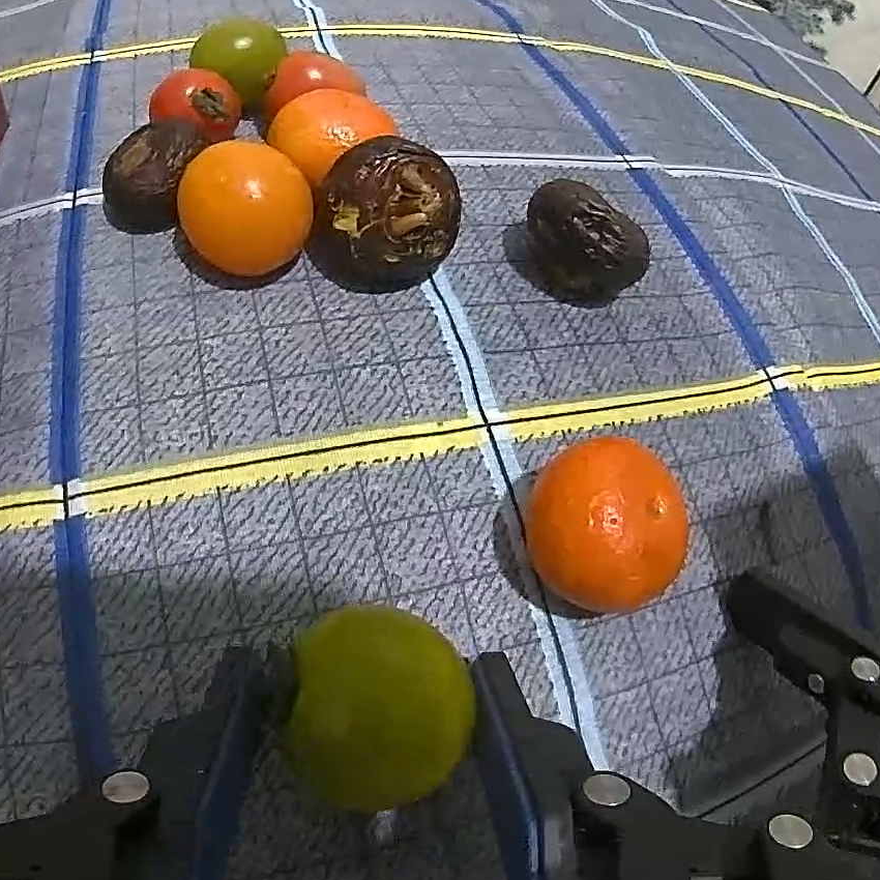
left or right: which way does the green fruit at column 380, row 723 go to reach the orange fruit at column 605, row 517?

Right.

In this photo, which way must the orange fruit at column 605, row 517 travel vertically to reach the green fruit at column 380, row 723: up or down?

Down.

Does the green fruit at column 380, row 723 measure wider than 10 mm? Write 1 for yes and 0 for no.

1

